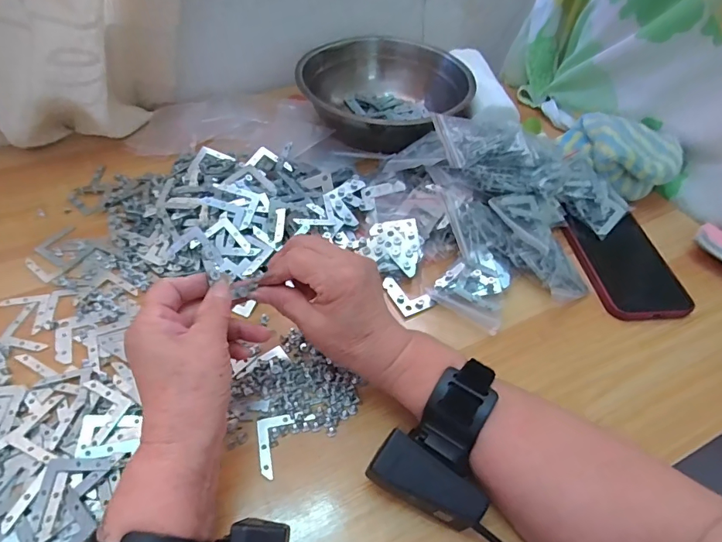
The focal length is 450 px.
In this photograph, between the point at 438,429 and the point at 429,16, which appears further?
the point at 429,16

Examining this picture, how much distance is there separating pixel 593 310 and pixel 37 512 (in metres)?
0.454

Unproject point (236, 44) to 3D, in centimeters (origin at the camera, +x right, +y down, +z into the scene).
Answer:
(-16.9, -30.5, 59.8)

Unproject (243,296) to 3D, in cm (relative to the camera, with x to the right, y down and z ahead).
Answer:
(-8.2, 1.7, 30.8)

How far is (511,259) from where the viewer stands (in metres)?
0.433

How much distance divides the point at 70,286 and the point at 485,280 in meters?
0.377

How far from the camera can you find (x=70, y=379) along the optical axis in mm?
337

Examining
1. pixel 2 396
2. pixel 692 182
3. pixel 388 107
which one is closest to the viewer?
pixel 2 396

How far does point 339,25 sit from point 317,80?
5.84 inches

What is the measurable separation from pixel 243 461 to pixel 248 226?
20.9 cm

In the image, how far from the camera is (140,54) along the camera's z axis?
1.713 feet

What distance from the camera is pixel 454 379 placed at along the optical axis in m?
0.291

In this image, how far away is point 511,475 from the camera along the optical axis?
26.8 centimetres

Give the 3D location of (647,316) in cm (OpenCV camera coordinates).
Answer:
(24.9, 3.9, 40.5)

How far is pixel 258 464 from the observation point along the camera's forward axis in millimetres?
309

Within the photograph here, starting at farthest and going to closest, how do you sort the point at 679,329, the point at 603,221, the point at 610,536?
the point at 603,221
the point at 679,329
the point at 610,536

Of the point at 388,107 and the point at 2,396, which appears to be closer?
the point at 2,396

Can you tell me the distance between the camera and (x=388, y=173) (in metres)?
0.476

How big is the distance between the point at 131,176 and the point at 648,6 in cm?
58.6

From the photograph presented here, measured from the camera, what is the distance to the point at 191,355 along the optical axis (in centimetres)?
25.0

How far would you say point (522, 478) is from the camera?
0.266 meters

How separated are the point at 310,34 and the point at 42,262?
0.475 metres

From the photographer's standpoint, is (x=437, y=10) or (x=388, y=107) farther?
(x=437, y=10)
